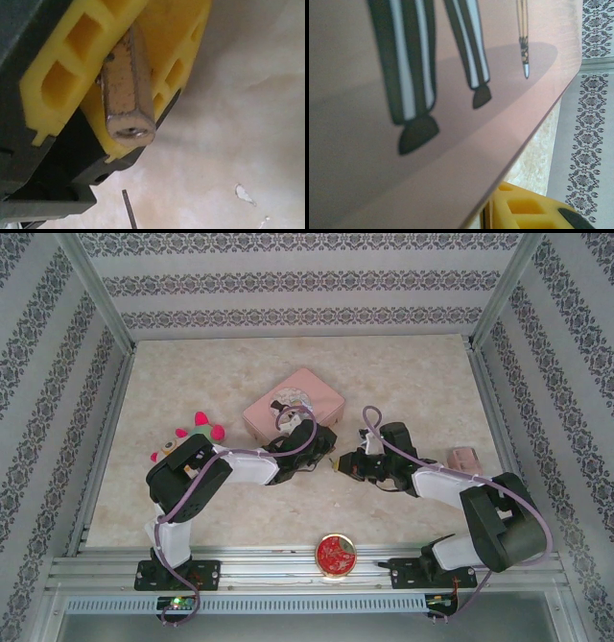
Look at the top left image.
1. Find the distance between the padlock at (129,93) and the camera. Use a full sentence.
The padlock at (129,93) appears at a camera distance of 0.078 m.
